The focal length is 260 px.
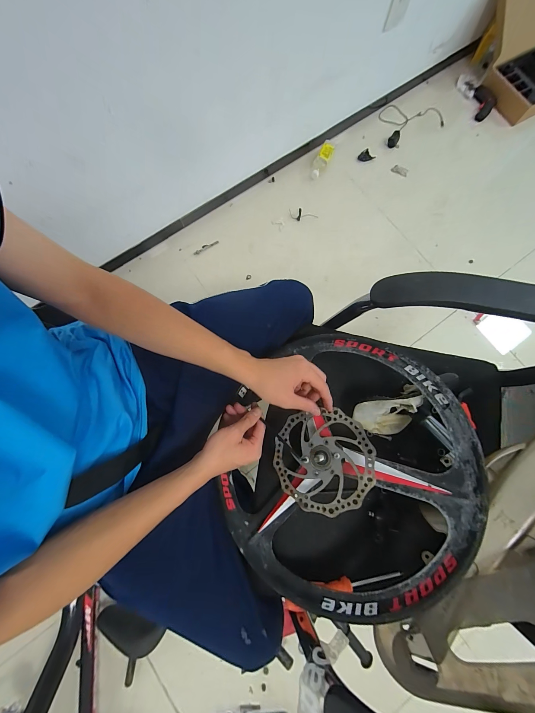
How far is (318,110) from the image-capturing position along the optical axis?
99.8 cm

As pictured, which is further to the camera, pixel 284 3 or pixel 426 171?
pixel 426 171

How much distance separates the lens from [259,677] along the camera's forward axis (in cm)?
79.2

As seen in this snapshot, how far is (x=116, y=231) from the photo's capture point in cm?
88.4

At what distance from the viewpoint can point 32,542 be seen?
284 millimetres

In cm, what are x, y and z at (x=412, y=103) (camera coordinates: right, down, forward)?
(65.3, -114.1, 118.2)

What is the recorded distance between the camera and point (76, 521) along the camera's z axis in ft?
1.078

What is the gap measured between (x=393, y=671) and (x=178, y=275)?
1169 mm

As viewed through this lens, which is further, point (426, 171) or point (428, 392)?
point (426, 171)

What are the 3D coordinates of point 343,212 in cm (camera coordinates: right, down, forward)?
(32.2, -60.9, 110.5)

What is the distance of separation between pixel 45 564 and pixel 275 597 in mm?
339

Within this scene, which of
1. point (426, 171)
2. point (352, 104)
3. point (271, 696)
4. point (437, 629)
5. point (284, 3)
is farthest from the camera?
point (426, 171)

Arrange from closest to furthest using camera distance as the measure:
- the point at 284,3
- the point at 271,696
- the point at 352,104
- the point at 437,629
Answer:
the point at 437,629
the point at 284,3
the point at 271,696
the point at 352,104

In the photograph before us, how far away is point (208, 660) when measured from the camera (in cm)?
82.4

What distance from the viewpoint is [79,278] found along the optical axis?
0.291 meters

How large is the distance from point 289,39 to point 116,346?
866 mm

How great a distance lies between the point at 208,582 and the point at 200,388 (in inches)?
12.54

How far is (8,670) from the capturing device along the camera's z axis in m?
0.791

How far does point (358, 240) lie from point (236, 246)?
0.492 m

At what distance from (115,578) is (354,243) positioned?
3.848ft

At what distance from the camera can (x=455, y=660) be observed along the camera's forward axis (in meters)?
0.322

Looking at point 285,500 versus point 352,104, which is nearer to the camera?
point 285,500

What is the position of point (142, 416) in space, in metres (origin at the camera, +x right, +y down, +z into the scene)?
(-0.199, 0.096, 0.416)
